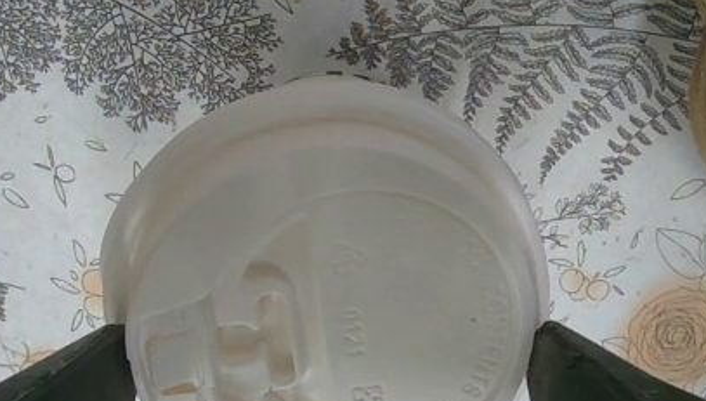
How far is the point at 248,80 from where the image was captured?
0.246m

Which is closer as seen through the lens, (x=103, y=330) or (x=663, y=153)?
(x=103, y=330)

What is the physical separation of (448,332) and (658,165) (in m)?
0.150

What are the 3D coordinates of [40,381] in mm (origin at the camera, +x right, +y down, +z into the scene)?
(-46, 27, 109)

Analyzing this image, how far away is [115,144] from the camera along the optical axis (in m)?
0.252

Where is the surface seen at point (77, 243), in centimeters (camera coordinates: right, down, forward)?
(-9.8, 1.6, 26.3)

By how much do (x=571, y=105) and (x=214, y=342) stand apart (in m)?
0.160

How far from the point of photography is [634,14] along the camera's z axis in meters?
0.242

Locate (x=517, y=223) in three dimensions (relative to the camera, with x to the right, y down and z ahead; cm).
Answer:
(3.0, 0.4, 13.8)

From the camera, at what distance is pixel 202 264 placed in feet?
0.438

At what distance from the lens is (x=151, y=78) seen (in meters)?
0.245

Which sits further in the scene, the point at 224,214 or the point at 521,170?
the point at 521,170

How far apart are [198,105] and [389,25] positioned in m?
0.067

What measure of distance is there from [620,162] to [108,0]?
17.6 cm

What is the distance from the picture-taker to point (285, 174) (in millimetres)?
130

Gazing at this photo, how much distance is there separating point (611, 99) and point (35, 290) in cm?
21.2

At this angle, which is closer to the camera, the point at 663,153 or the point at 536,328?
the point at 536,328

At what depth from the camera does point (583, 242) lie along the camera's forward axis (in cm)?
26.6

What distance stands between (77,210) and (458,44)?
14.1 centimetres

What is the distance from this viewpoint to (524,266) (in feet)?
0.453

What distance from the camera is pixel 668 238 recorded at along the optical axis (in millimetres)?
266
